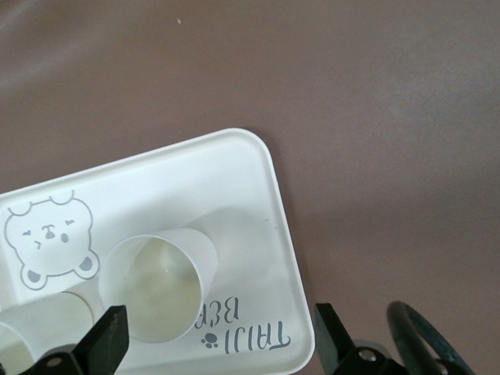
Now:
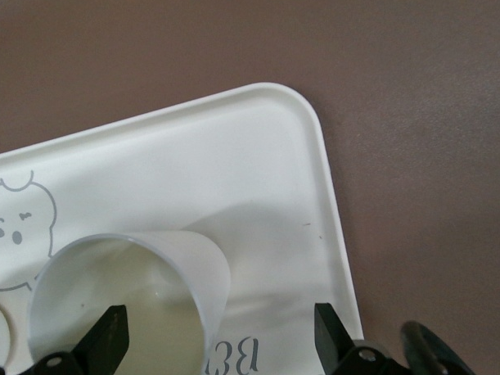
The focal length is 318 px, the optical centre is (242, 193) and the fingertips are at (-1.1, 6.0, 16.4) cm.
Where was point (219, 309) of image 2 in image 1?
[211, 280]
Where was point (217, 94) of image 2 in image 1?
[201, 136]
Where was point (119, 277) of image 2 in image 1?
[143, 260]
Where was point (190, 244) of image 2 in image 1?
[189, 237]
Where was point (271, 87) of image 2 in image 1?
[238, 131]
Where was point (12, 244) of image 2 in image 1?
[61, 242]
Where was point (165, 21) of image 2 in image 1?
[165, 84]
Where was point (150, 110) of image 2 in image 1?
[155, 147]
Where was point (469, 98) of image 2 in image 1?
[366, 134]
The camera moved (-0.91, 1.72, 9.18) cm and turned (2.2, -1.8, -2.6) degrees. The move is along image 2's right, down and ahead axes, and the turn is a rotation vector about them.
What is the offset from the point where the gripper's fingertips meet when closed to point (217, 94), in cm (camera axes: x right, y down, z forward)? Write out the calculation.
Same point in image 1: (201, 136)
Lens distortion: small
Without the rotation = (201, 136) rotated by (-2.2, 1.8, 2.6) degrees = (214, 147)
Disparity in y = 147 - 94 = 53 px
Pixels from centre = 147 - 193 = -46 px
Depth = (focal length * move down - pixels from centre * move ahead) / disparity = (318 * 1.72 - (-46) * 9.18) / 53 = (546.96 - (-422.28)) / 53 = 969.24 / 53 = 18.3 cm
Right of the camera = (x - centre x) * depth / focal length = (217 - 242) * 18.3 / 318 = -1.4 cm
Down from the camera = (y - centre y) * depth / focal length = (94 - 193) * 18.3 / 318 = -5.7 cm
Offset = (right, down, depth) - fingertips = (-1.4, -5.7, 18.3) - (-1.1, 6.0, 16.4) = (-0.3, -11.7, 1.9) cm
Between the fingers? no
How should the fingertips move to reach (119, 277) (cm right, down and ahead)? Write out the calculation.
Same point in image 1: (143, 260)
Lens distortion: small
Without the rotation = (143, 260) rotated by (-2.2, 1.8, 2.6) degrees = (150, 268)
Disparity in x = 150 - 119 = 31 px
Pixels from centre = 150 - 242 = -92 px
Depth = (focal length * move right - pixels from centre * move ahead) / disparity = (318 * (-0.91) - (-92) * 9.18) / 31 = (-289.38 - (-844.56)) / 31 = 555.18 / 31 = 17.9 cm
Right of the camera = (x - centre x) * depth / focal length = (119 - 242) * 17.9 / 318 = -6.9 cm
Down from the camera = (y - centre y) * depth / focal length = (277 - 193) * 17.9 / 318 = 4.7 cm
Offset = (right, down, depth) - fingertips = (-6.9, 4.7, 17.9) - (-1.1, 6.0, 16.4) = (-5.8, -1.3, 1.5) cm
Between the fingers? no
